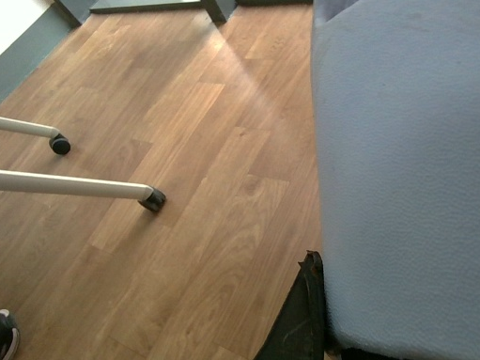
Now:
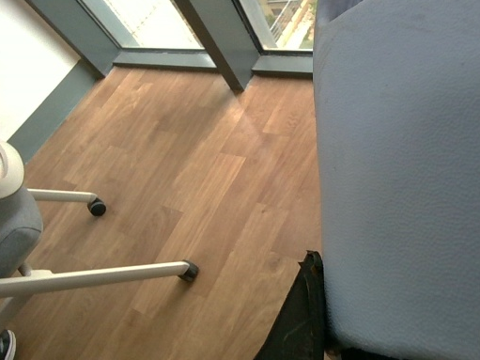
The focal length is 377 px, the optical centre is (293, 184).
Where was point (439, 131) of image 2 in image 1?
moved
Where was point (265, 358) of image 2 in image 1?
on the gripper
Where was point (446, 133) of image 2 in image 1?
moved
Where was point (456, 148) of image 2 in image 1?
moved
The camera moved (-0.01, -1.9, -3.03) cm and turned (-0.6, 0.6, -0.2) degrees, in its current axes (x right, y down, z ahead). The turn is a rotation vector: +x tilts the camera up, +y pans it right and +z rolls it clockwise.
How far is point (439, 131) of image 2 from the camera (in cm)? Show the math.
Match in image 1: it moved, so can't triangulate
Estimated depth: about 6.4 cm
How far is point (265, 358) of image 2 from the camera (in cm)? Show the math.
Match in image 1: it moves with the camera, so can't triangulate
Estimated depth: about 6.3 cm
